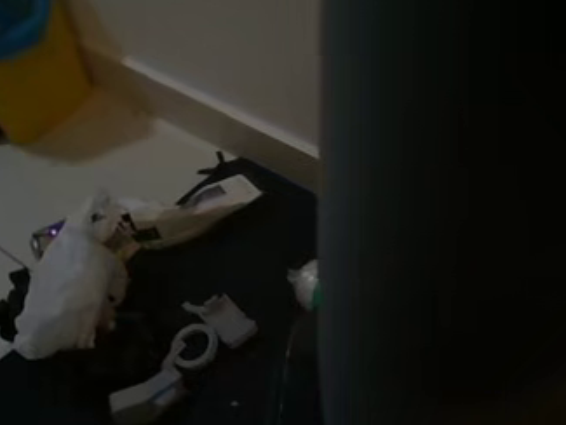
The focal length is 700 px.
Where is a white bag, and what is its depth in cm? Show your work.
Position in the image: (80, 281)
Edges: (49, 354), (112, 201)
Span in pixels = √((112 - 49)² + (354 - 201)²) = 165 px
Actual span ≈ 16.5 cm
Depth = focal length · actual span / span in pixels = 700 · 16.5 / 165 = 70.0 cm
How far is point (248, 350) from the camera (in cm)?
67.3
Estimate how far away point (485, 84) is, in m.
0.044
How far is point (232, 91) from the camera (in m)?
0.783
